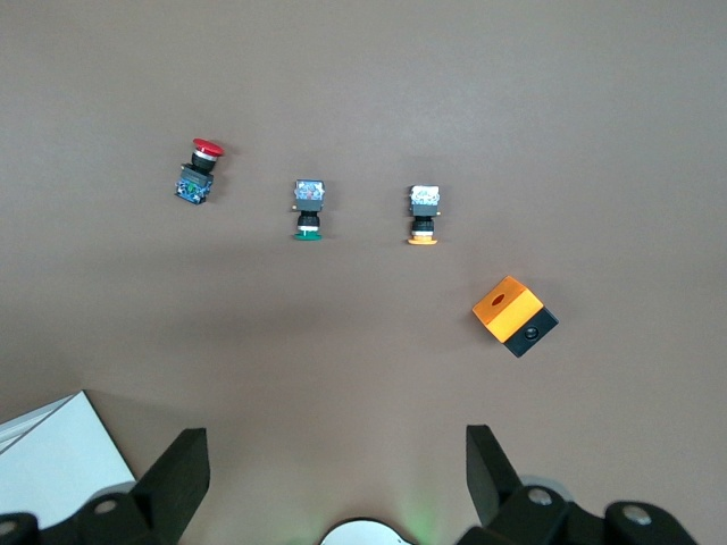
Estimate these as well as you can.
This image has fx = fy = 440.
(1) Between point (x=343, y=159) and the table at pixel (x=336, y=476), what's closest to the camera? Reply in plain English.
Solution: point (x=343, y=159)
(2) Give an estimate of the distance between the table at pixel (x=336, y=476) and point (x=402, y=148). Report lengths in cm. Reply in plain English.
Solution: roughly 50.5 cm
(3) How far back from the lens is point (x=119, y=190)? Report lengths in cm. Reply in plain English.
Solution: 58.5 cm from the camera.
